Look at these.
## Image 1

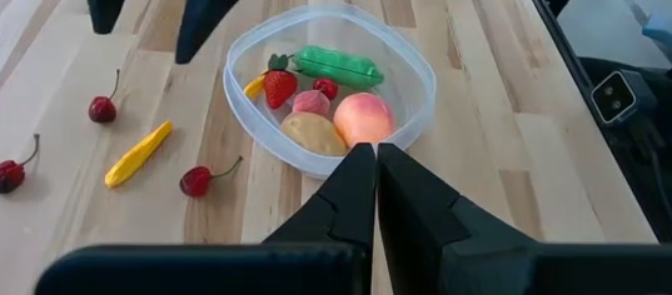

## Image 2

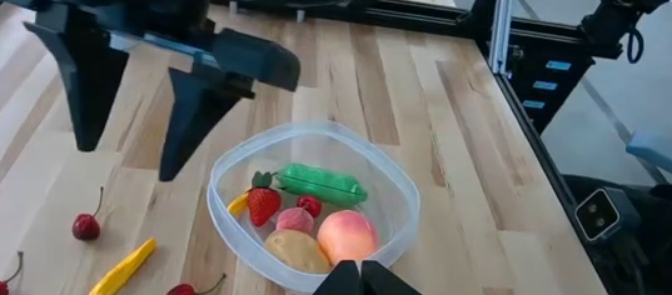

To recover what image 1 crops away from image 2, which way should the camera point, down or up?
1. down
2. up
2
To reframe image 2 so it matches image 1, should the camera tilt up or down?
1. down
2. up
1
